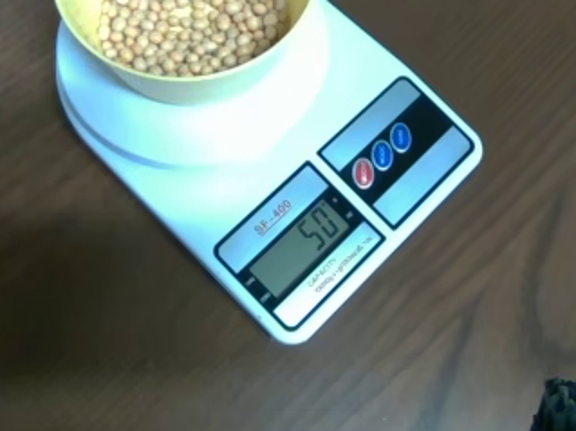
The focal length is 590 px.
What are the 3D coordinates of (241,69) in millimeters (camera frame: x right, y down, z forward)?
(-20, -61, 243)

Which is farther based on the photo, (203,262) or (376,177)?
(376,177)

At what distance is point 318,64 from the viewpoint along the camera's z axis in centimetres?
30.5

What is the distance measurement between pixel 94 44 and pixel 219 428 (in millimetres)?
189

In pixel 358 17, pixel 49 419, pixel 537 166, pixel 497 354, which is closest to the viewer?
pixel 49 419

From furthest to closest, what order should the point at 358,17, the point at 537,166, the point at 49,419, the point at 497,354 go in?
the point at 358,17
the point at 537,166
the point at 497,354
the point at 49,419

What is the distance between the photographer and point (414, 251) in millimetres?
306

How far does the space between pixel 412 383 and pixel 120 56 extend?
0.690ft

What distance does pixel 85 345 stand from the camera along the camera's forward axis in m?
0.280

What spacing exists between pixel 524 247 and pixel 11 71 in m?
0.299

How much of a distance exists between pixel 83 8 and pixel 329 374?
0.209 m

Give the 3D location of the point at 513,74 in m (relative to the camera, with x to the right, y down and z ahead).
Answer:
(0.131, -0.082, 0.347)

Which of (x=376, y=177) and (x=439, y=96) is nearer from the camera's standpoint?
(x=376, y=177)

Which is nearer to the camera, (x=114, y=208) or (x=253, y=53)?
(x=253, y=53)

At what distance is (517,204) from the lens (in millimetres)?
319

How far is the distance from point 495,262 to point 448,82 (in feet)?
0.355

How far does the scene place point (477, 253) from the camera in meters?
0.308

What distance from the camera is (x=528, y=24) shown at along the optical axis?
36.0 centimetres

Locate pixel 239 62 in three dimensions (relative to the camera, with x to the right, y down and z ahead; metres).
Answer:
(-0.024, -0.074, 0.281)

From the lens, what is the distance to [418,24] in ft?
1.163

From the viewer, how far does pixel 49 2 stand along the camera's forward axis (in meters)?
0.345

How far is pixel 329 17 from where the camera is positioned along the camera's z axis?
0.325 metres

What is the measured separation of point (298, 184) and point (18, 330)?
15.5cm
